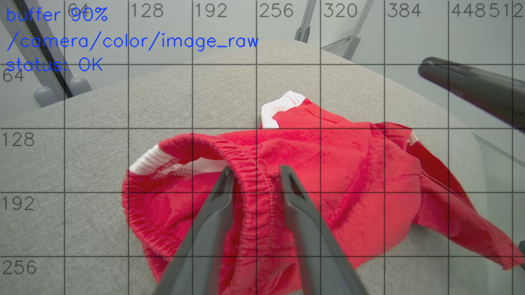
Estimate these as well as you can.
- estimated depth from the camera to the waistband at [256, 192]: 0.10 m
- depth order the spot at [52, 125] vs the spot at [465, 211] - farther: The spot at [52, 125]
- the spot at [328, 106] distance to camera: 0.29 m
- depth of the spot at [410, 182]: 0.16 m
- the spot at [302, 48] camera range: 0.46 m
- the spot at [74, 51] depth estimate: 0.43 m
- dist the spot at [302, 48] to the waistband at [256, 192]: 0.46 m
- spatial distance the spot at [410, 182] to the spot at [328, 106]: 0.16 m
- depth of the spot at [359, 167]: 0.16 m
